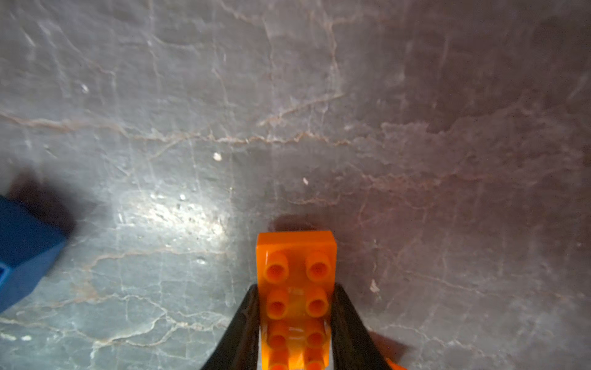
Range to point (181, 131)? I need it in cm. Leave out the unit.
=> 8
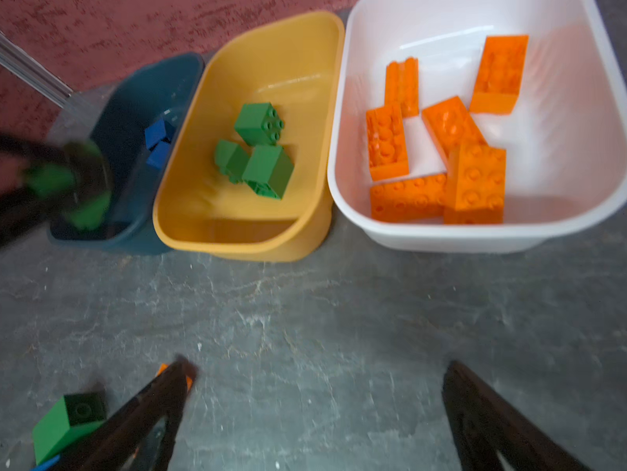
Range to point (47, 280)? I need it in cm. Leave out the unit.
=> 36
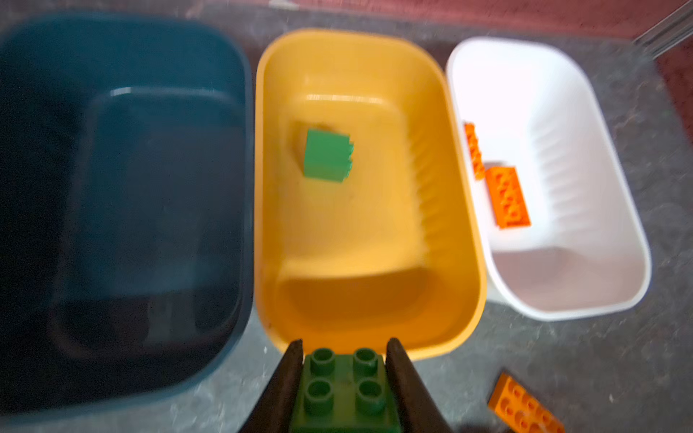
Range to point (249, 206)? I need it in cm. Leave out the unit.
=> 16
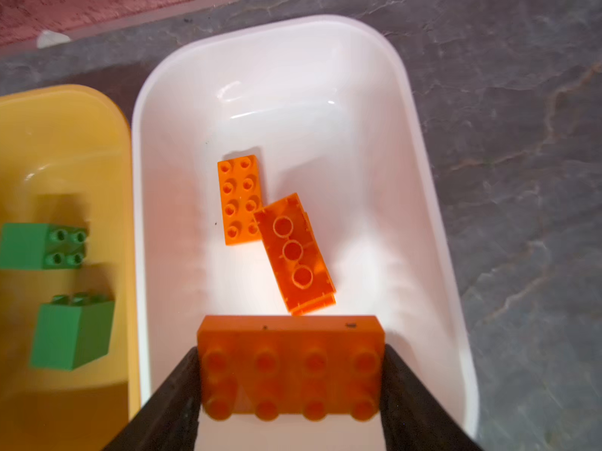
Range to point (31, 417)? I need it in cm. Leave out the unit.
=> 19
